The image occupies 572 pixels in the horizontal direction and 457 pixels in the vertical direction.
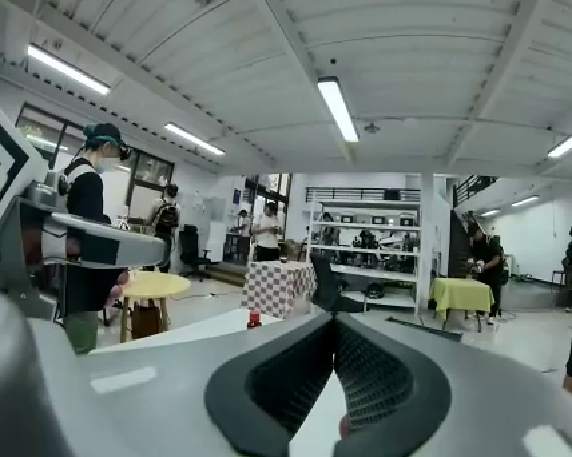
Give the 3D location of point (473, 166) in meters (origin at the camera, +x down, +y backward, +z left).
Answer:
(-1.199, -2.684, -3.504)

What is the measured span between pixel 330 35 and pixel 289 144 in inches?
99.12

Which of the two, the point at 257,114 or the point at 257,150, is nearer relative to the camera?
the point at 257,114

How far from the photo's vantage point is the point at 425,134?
2437mm

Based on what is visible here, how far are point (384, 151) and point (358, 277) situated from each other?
2.466m

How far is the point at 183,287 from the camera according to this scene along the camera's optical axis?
133.5cm

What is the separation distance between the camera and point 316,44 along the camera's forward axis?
1489mm

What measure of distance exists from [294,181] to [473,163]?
15.970 feet

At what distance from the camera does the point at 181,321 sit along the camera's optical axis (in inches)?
93.07

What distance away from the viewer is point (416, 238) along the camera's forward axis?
128.18 inches

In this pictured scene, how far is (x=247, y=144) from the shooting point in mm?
4014

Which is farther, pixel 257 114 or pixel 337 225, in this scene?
pixel 337 225

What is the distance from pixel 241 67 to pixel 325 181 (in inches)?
172.12

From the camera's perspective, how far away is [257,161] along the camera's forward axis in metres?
4.583

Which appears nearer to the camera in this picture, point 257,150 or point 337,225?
point 337,225

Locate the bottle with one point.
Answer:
[253,317]

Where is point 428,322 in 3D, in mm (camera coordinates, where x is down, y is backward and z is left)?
(1420, -2306, -1975)

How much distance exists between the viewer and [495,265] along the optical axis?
1.874 metres
